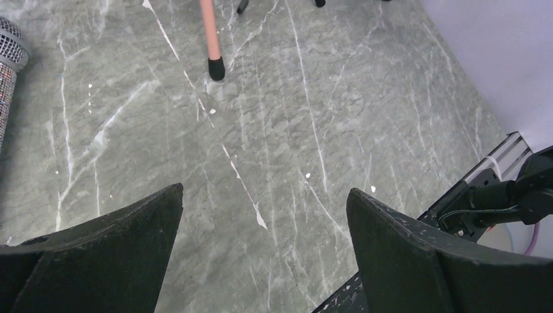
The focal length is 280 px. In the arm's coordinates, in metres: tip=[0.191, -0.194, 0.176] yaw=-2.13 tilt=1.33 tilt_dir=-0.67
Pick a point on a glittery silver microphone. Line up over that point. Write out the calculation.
Glittery silver microphone: pixel (14, 48)
Where the gripper would land: (202, 234)
Offset right in the image: about -0.183 m
Offset up in the image: about 0.136 m
Image right, in the arm's axes = (cos(yaw), sin(yaw)) = (cos(-2.13), sin(-2.13)) = (-0.531, -0.848)
Image up, in the arm's axes = (-sin(yaw), cos(yaw)) = (0.848, -0.531)
Move = offset right * image right + offset up * image up = -0.183 * (-0.531, -0.848) + 0.136 * (0.848, -0.531) = (0.213, 0.083) m
New position = tip + move = (0.191, -0.194) + (0.213, 0.083) = (0.404, -0.111) m
Distance to move = sqrt(0.213^2 + 0.083^2) = 0.229 m
Already lined up (within 0.02 m)? 0.229 >= 0.02, so no
